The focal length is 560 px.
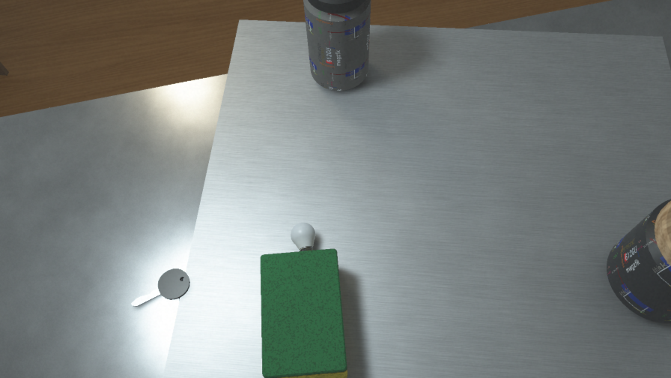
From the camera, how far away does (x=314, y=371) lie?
1.353 ft

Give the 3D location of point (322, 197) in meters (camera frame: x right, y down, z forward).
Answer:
(-0.012, 0.008, 0.524)

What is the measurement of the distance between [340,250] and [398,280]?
58mm

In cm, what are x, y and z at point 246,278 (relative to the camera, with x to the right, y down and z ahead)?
(-7.8, 7.9, 49.0)

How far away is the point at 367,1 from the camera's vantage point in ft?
1.623

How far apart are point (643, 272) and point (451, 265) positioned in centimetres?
14.8

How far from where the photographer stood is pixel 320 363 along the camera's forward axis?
1.362 ft

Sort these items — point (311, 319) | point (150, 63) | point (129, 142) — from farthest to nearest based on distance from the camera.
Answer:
point (150, 63) → point (129, 142) → point (311, 319)

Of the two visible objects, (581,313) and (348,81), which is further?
(348,81)

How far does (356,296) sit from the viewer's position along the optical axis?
1.573 feet

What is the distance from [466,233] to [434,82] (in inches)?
6.78

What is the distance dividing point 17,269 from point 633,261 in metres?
0.522

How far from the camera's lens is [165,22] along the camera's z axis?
1.865m

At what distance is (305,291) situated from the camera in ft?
1.447

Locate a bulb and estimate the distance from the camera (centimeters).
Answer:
(303, 236), 48.4 centimeters

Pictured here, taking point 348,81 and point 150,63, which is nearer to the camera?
point 348,81

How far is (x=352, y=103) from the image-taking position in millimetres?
573

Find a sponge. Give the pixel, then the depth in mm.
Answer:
(302, 316), 432 mm

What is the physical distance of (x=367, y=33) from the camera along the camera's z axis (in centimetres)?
52.5

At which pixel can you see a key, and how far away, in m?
(168, 286), 0.485 m
